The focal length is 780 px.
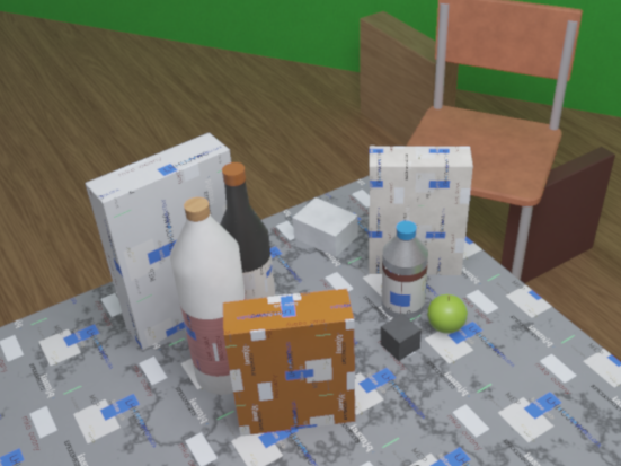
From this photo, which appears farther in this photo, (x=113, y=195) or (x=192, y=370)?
(x=192, y=370)

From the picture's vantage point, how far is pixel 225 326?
0.95 metres

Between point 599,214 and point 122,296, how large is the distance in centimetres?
191.6

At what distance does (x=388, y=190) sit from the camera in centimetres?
119.0

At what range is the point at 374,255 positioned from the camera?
1.28m

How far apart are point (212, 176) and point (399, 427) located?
0.43 metres

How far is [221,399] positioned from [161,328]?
0.16 m

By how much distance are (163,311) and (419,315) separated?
0.40m

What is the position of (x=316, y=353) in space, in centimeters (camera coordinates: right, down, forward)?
(0.7, 15.1, 98.1)

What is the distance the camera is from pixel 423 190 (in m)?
1.19

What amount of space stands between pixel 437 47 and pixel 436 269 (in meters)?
1.35

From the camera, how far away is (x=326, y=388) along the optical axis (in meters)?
1.03

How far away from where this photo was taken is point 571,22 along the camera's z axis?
88.08 inches

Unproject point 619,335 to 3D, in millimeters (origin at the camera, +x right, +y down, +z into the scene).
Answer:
(952, 316, 2400)

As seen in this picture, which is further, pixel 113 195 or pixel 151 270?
pixel 151 270

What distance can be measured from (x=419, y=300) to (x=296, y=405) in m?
0.28

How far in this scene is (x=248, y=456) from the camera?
1.05m

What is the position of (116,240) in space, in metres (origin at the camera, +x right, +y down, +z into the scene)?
(-0.261, 0.011, 1.062)

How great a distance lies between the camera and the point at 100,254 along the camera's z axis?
2.81 m

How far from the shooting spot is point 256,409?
103.7 centimetres
